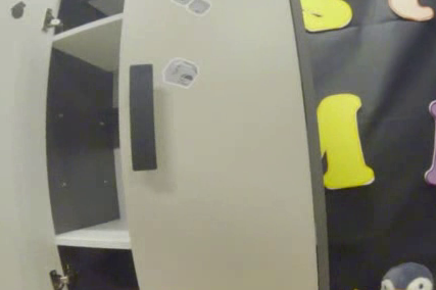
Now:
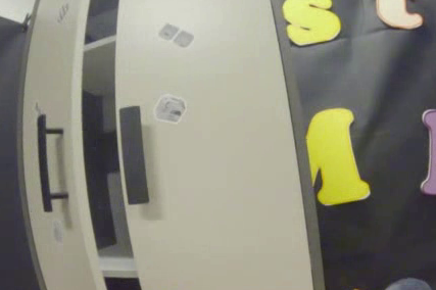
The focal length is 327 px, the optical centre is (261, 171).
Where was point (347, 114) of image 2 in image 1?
[355, 100]
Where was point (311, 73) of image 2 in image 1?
[322, 57]
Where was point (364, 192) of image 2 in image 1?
[368, 178]
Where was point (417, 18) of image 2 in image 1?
[428, 11]
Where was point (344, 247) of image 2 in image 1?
[347, 232]
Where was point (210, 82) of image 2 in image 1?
[225, 55]
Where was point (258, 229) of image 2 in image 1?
[265, 201]
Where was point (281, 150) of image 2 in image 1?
[291, 124]
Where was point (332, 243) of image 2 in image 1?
[336, 227]
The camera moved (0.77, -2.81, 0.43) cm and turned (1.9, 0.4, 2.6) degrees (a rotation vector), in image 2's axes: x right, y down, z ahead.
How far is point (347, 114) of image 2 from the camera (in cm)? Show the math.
Match in image 1: (355, 100)
Lens distortion: too large to triangulate
Depth ≈ 92.9 cm
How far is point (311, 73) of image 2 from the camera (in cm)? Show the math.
Match in image 1: (322, 57)
Lens distortion: too large to triangulate
Depth ≈ 96.4 cm
